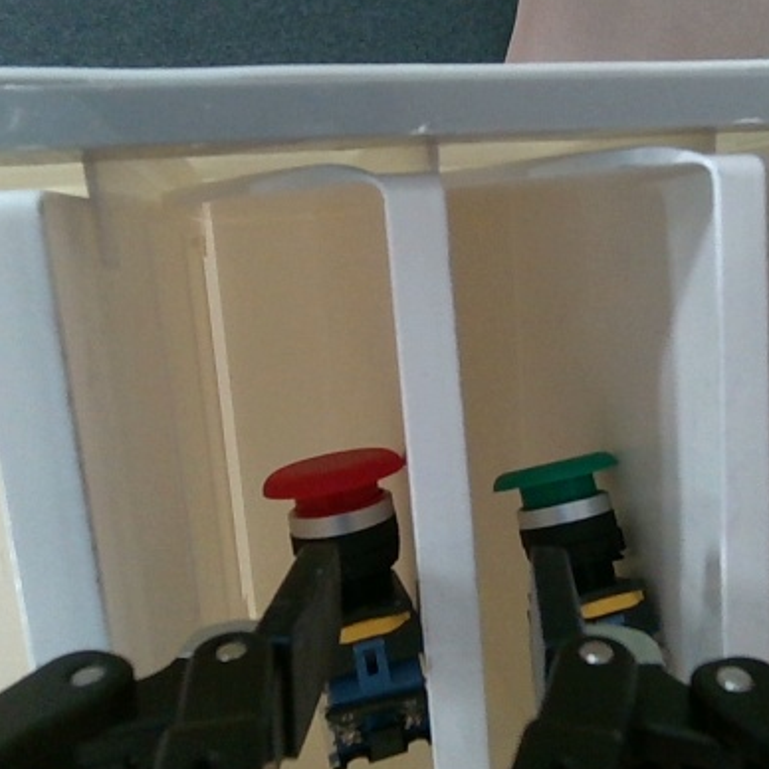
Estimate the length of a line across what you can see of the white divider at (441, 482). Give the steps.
Real span ≈ 1.2 cm
Endpoints: (409, 486), (469, 480)
Apparent span = √((469 − 409)² + (486 − 480)²) = 60 px
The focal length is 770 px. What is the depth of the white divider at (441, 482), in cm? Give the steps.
Distance from the camera = focal length × real span / apparent span = 770 × 1.2 / 60 = 15.4 cm
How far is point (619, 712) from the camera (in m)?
0.098
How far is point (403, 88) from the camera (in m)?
0.136
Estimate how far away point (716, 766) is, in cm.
10.3
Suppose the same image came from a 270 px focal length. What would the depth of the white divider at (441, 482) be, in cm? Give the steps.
Distance from the camera = focal length × real span / apparent span = 270 × 1.2 / 60 = 5.4 cm
